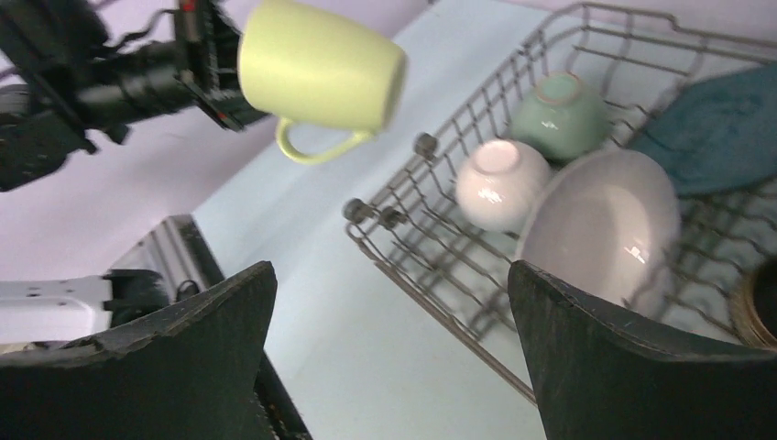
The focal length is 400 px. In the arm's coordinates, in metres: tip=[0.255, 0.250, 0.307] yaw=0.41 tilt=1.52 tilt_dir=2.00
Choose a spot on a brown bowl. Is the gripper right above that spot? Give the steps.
Brown bowl: pixel (756, 307)
Spot straight below the gripper: (509, 410)
Offset right in the picture ~ 0.209 m
Offset up in the picture ~ 0.054 m
Picture right, in the arm's axes = (cos(yaw), sin(yaw)) = (cos(0.41), sin(0.41)) = (0.917, 0.399)
Picture up, in the arm's axes = (-sin(yaw), cos(yaw)) = (-0.399, 0.917)
Move = offset right * picture right + offset up * picture up = 0.209 * (0.917, 0.399) + 0.054 * (-0.399, 0.917) = (0.170, 0.133) m
Goal = tip + move = (0.255, 0.250) + (0.170, 0.133) = (0.425, 0.383) m
Distance to move = sqrt(0.170**2 + 0.133**2) = 0.216 m
Lined up (within 0.02 m)? 0.216 >= 0.02, so no
